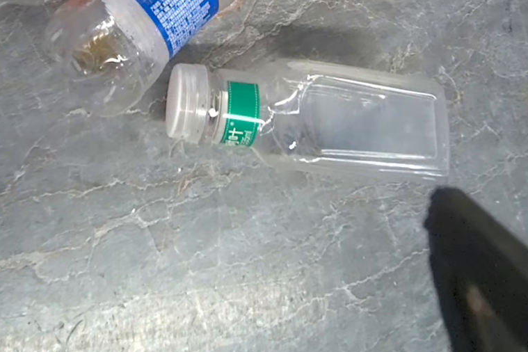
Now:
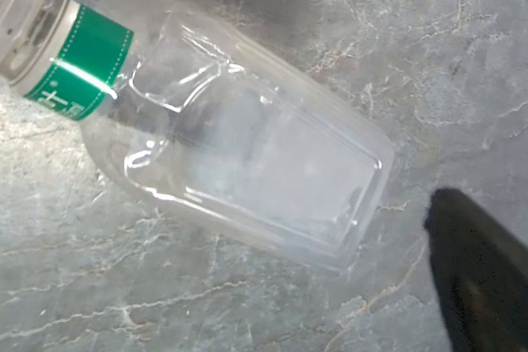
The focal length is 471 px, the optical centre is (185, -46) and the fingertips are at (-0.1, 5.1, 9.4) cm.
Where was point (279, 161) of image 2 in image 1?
[368, 118]
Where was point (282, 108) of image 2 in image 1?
[352, 88]
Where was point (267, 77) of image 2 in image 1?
[336, 76]
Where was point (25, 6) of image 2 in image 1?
[203, 100]
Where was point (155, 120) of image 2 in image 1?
[288, 123]
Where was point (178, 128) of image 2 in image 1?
[303, 122]
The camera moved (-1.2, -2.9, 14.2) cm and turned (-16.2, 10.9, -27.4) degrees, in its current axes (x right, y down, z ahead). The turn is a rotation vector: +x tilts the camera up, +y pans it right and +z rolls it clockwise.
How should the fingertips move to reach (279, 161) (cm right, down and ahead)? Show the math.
In image 1: (368, 118)
Lens distortion: small
Without the rotation = (368, 118) rotated by (16.2, -10.9, 27.4) degrees = (210, 17)
Disparity in y = 17 - 161 = -144 px
Pixels from centre = 17 - (-46) = 63 px
Depth = (focal length * move down - pixels from centre * move ahead) / disparity = (471 * (-2.9) - 63 * 14.2) / (-144) = (-1365.9 - 894.6) / (-144) = -2260.5 / (-144) = 15.7 cm
Right of the camera ≈ 3.1 cm
Down from the camera ≈ 6.5 cm
Offset = (right, down, depth) - fingertips = (3.1, 6.5, 15.7) - (-0.1, 5.1, 9.4) = (3.2, 1.4, 6.3) cm
Would closing now pinch that exact spot? no
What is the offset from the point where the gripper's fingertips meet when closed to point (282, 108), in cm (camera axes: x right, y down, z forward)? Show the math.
In image 1: (352, 88)
Lens distortion: small
Without the rotation = (352, 88) rotated by (16.2, -10.9, 27.4) degrees = (211, -11)
Disparity in y = -11 - 108 = -119 px
Pixels from centre = -11 - (-46) = 35 px
Depth = (focal length * move down - pixels from centre * move ahead) / disparity = (471 * (-2.9) - 35 * 14.2) / (-119) = (-1365.9 - 497) / (-119) = -1862.9 / (-119) = 15.7 cm
Right of the camera ≈ 3.2 cm
Down from the camera ≈ 4.8 cm
Offset = (right, down, depth) - fingertips = (3.2, 4.8, 15.7) - (-0.1, 5.1, 9.4) = (3.3, -0.3, 6.3) cm
Would closing now pinch that exact spot? no
